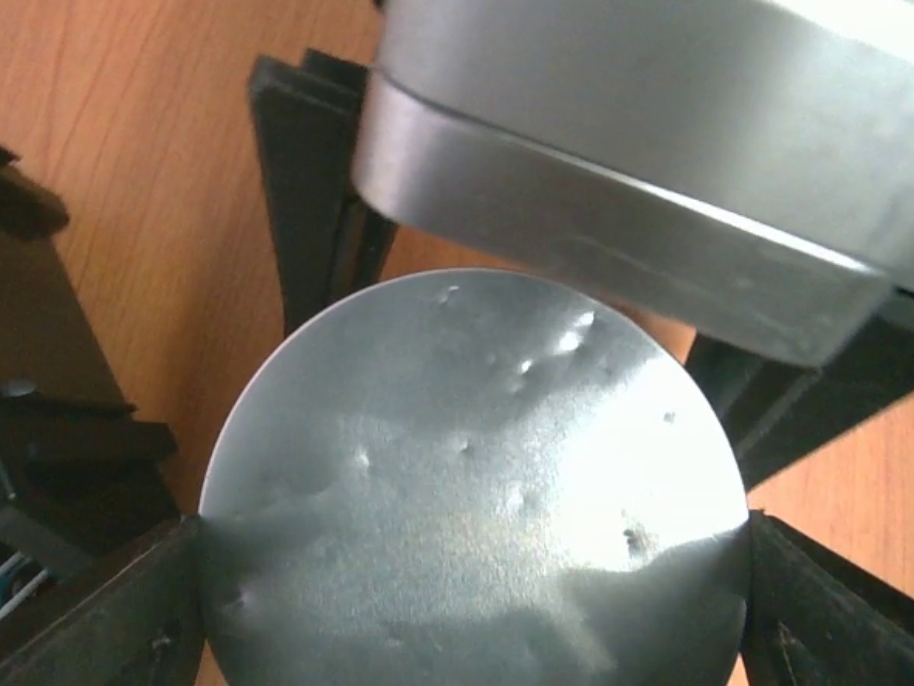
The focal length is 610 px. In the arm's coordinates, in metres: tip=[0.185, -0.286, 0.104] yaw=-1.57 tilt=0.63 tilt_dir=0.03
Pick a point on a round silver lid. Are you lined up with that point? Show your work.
Round silver lid: pixel (474, 497)
Going straight down, the gripper lands at: (471, 557)
Gap right in the image ≈ 0.000 m
Gap up in the image ≈ 0.009 m
Image right, in the arm's axes = (cos(yaw), sin(yaw)) = (cos(-1.57), sin(-1.57)) = (0.001, -1.000)
Image up, in the arm's axes = (-sin(yaw), cos(yaw)) = (1.000, 0.001)
Move = gap right × image right + gap up × image up = 0.000 × (0.001, -1.000) + 0.009 × (1.000, 0.001) = (0.009, 0.000) m
Goal = tip + move = (0.185, -0.286) + (0.009, 0.000) = (0.194, -0.286) m
Distance to move = √(0.009² + 0.000²) = 0.009 m
Lined up (within 0.02 m)? 0.009 < 0.02, so yes
